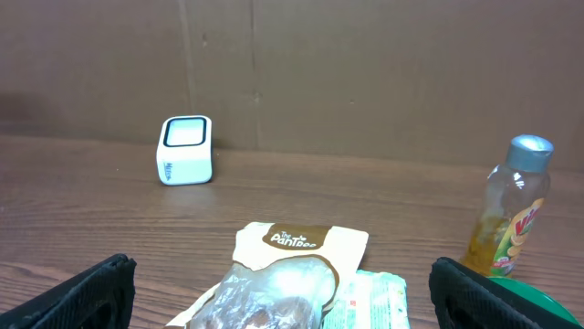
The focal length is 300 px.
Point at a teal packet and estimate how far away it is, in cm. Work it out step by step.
Location: (370, 297)
Edge pixels: (336, 299), (406, 299)
Span in pixels = 406 − 336 = 70 px
Real span ≈ 6.4 cm
Depth = focal length × real span ÷ span in pixels = 300 × 6.4 ÷ 70 = 27.4 cm
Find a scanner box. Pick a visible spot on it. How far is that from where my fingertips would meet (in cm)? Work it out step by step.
Where the fingertips would meet: pixel (288, 272), depth ≈ 9.5 cm
Scanner box: pixel (187, 151), depth ≈ 49.8 cm
Ahead = object depth − fingertip depth = 49.8 − 9.5 = 40.3 cm
Right of the fingertips ≈ -17.1 cm
Down from the fingertips ≈ -5.5 cm
Total distance = √(ahead² + right² + down²) = √(40.3² + (-17.1)² + (-5.5)²) = 44.1 cm
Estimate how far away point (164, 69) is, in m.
0.617
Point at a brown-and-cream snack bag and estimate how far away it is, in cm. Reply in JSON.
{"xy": [292, 266], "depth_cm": 28.8}
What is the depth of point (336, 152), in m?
0.622
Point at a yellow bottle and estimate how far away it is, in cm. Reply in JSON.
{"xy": [511, 215], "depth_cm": 27.1}
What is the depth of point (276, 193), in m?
0.489
